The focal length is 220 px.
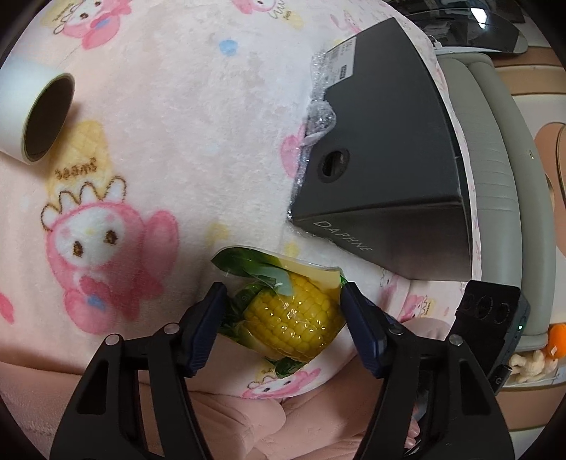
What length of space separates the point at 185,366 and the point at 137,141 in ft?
0.396

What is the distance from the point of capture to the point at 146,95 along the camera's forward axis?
99 mm

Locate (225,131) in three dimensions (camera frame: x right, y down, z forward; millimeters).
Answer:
(-36, -64, 127)

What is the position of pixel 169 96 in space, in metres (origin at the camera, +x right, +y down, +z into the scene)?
(-0.072, -0.085, 0.106)

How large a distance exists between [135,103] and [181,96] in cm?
3.2

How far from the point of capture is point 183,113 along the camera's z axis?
0.366 feet

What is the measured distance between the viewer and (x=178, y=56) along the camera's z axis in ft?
0.333

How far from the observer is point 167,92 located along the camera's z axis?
0.105 meters

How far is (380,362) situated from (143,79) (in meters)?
0.201

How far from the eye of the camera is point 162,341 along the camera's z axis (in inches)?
2.74

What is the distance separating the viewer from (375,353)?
7.1 cm

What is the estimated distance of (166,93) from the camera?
10.5cm

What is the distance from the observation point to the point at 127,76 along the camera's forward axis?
0.089m

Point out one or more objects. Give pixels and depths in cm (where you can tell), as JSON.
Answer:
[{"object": "dark core", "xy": [32, 117]}, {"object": "black DAPHNE box", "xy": [385, 170]}, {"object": "vacuum-packed corn cob", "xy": [293, 314]}, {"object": "pink cartoon blanket", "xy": [184, 124], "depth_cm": 11.3}]
